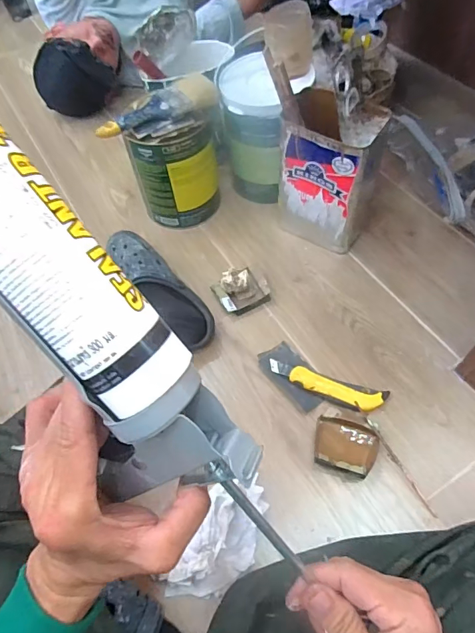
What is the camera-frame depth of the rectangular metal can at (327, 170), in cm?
76.5
